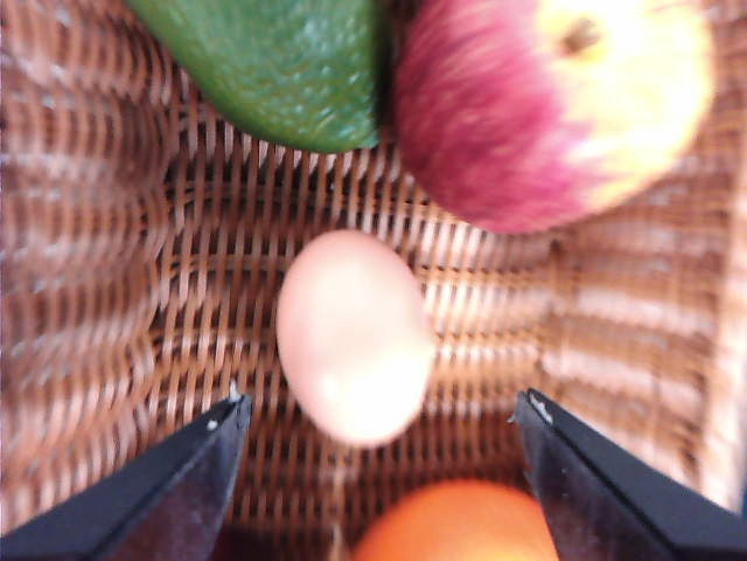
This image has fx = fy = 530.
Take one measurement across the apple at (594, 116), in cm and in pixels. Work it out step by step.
Physical size ≈ 6.9 cm
Opposite edges: (395, 116), (702, 116)
Size in the image = 702 − 395 = 307 px
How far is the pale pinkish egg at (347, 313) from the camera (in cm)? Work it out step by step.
Physical size ≈ 6.0 cm
Opposite edges: (326, 233), (382, 443)
Size in the image = √((382 − 326)² + (443 − 233)²) = 217 px
Distance = focal length × physical size / size in the image = 530 × 6.0 / 217 = 14.7 cm
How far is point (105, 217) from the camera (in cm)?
13.9
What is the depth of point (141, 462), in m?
0.092
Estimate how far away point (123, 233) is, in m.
0.144
